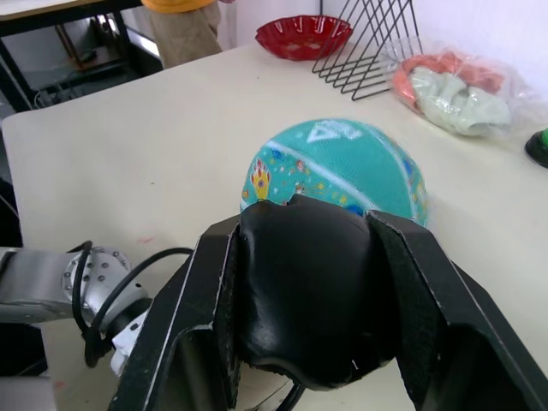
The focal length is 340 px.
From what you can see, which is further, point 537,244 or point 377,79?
point 377,79

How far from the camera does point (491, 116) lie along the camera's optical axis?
1.630ft

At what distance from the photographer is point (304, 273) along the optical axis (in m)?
0.071

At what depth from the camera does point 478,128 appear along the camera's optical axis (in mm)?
503

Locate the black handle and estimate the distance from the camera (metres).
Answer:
(312, 292), 0.069 metres

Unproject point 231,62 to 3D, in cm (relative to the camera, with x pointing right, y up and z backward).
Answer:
(-10.1, 34.8, -82.0)

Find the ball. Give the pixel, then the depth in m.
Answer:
(342, 171), 0.272 m

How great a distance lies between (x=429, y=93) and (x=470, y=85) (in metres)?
0.071

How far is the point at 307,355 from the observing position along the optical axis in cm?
6.4

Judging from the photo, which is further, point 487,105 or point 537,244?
point 487,105

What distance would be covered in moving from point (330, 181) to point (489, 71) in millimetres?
498

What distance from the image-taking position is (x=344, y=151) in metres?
0.278

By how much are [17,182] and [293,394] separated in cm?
53.8

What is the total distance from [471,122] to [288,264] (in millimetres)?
539

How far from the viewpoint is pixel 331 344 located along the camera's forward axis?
0.065 meters

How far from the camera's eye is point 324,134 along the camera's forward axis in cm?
29.0

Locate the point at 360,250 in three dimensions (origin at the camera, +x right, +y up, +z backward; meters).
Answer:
(0.020, -0.011, -0.078)

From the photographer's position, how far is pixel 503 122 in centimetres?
49.9

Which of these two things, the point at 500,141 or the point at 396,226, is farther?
the point at 500,141
